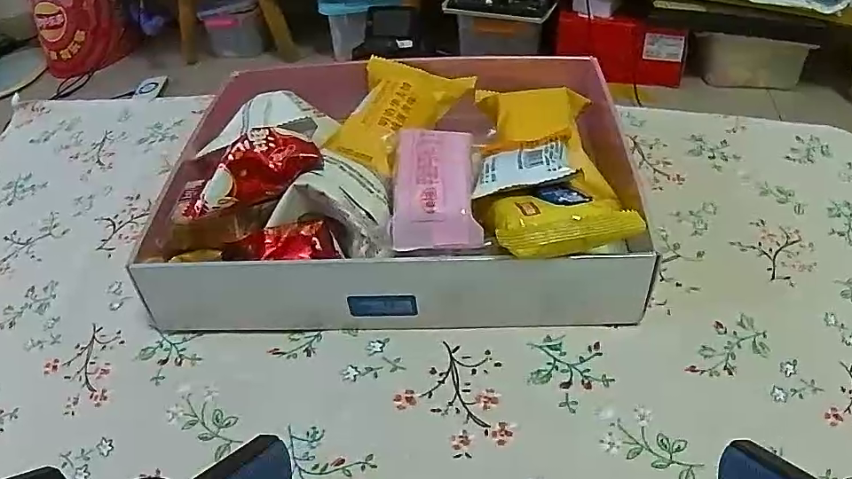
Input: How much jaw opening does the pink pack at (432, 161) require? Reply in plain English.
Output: From the image, the width of the pink pack at (432, 161) is estimated at 3.5cm.
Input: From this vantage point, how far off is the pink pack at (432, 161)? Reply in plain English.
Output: From the lens, the pink pack at (432, 161) is about 30.9cm away.
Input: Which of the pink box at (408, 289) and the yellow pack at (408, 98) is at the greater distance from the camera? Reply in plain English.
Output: Of the pink box at (408, 289) and the yellow pack at (408, 98), the one farther from the camera is the yellow pack.
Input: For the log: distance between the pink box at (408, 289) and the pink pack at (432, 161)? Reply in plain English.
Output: The distance of the pink box at (408, 289) from the pink pack at (432, 161) is about 6.4cm.
